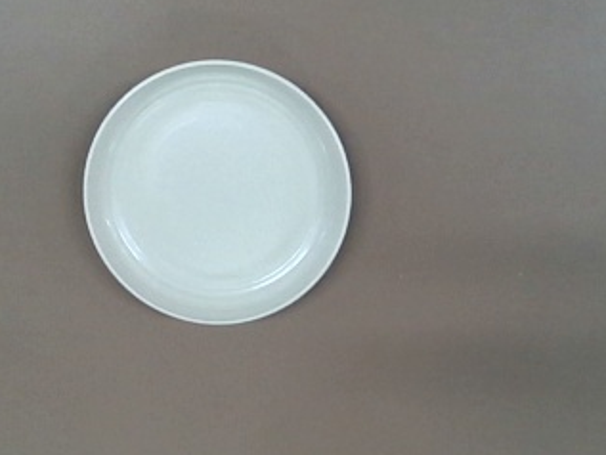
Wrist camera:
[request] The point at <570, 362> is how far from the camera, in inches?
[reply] 24.2 inches
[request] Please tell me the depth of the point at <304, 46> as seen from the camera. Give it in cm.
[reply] 55.3 centimeters
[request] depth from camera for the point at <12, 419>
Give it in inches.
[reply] 23.7 inches
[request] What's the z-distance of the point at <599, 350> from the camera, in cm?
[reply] 61.3 centimeters
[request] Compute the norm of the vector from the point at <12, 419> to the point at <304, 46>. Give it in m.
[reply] 0.388 meters
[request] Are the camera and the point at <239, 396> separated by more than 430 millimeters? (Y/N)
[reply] Y
